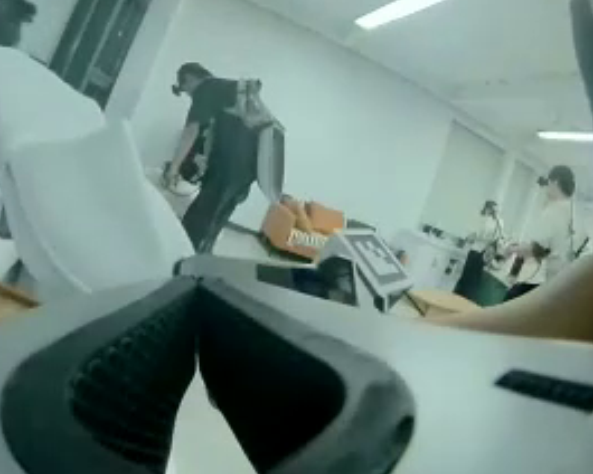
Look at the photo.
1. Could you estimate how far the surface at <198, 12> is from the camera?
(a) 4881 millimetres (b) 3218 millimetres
b
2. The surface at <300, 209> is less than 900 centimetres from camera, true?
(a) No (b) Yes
b
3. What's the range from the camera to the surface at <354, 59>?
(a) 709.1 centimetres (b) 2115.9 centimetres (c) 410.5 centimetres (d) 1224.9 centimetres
c
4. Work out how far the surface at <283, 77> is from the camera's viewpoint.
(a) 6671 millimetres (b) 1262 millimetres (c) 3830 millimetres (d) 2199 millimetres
c
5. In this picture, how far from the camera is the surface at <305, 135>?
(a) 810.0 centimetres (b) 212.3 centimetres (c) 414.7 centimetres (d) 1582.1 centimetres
c
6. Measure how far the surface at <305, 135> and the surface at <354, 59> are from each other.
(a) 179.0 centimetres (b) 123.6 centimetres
b
